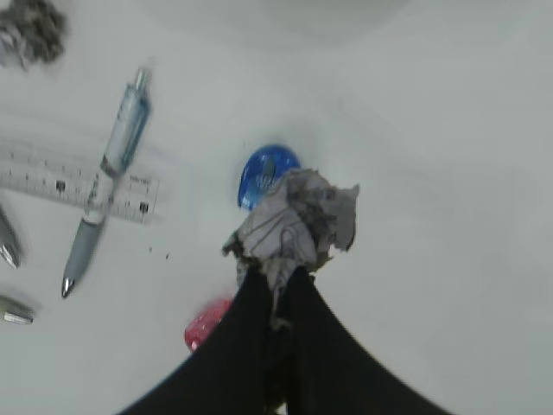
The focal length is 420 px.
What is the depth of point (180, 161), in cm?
26.0
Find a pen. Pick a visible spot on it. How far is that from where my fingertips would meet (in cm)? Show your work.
Where the fingertips would meet: at (274, 280), depth ≈ 12.1 cm
Pen: at (133, 111), depth ≈ 24.5 cm
Forward = object depth - fingertip depth = 24.5 - 12.1 = 12.4 cm
Right of the fingertips ≈ -8.2 cm
Down from the fingertips ≈ -7.1 cm
Distance = √(forward² + right² + down²) = √(12.4² + (-8.2)² + (-7.1)²) = 16.5 cm
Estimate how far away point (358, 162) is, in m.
0.26
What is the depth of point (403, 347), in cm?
28.7
